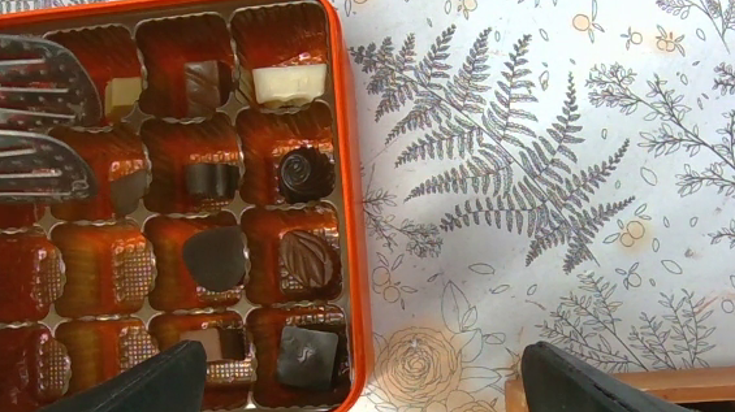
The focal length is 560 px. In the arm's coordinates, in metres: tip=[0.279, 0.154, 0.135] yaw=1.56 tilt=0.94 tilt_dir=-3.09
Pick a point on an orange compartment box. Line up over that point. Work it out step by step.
Orange compartment box: at (208, 256)
Going straight down, the gripper lands at: (388, 339)
Offset right in the picture ≈ -0.083 m
Offset up in the picture ≈ 0.039 m
Picture right, in the arm's axes = (cos(yaw), sin(yaw)) = (cos(1.56), sin(1.56)) = (0.011, 1.000)
Picture up, in the arm's axes = (-sin(yaw), cos(yaw)) = (-1.000, 0.011)
Move = offset right × picture right + offset up × picture up = -0.083 × (0.011, 1.000) + 0.039 × (-1.000, 0.011) = (-0.040, -0.083) m
Target = tip + move = (0.279, 0.154) + (-0.040, -0.083) = (0.239, 0.071) m
Length of the move = √((-0.040)² + (-0.083)²) = 0.092 m
Lined up before the move (within 0.02 m)? 0.092 ≥ 0.02, so no
